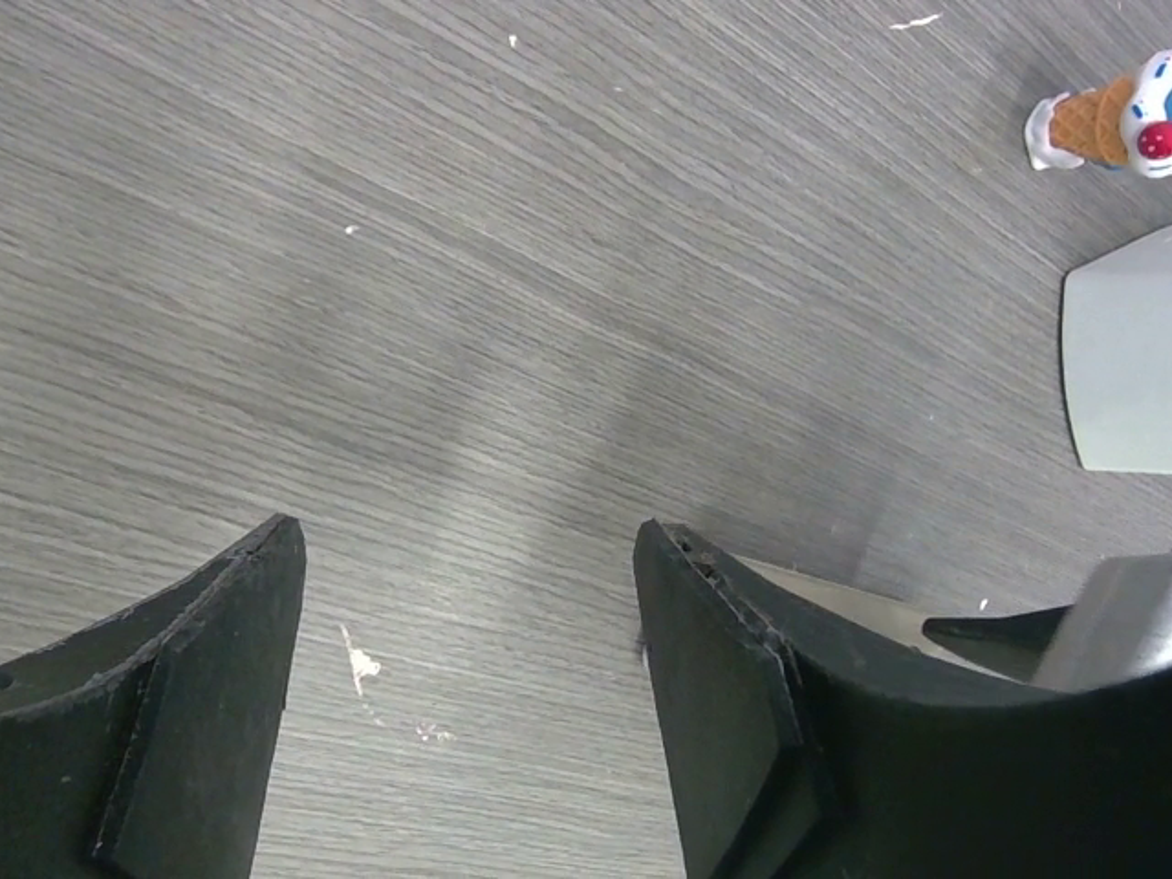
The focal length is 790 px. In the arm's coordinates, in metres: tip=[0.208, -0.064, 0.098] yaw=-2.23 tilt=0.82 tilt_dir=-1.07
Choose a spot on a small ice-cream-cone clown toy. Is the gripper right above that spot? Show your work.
Small ice-cream-cone clown toy: pixel (1143, 112)
Going straight down, the gripper lands at: (366, 467)
Gap right in the picture ~ 0.254 m
Gap up in the picture ~ 0.112 m
Picture right, in the arm's axes = (cos(yaw), sin(yaw)) = (cos(-2.23), sin(-2.23)) = (-0.612, -0.790)
Picture up, in the arm's axes = (-sin(yaw), cos(yaw)) = (0.790, -0.612)
Move = gap right * picture right + gap up * picture up = 0.254 * (-0.612, -0.790) + 0.112 * (0.790, -0.612) = (-0.067, -0.269) m
New position = tip + move = (0.208, -0.064) + (-0.067, -0.269) = (0.141, -0.333) m
Distance to move = sqrt((-0.067)**2 + (-0.269)**2) = 0.277 m
Lined up (within 0.02 m)? 0.277 >= 0.02, so no
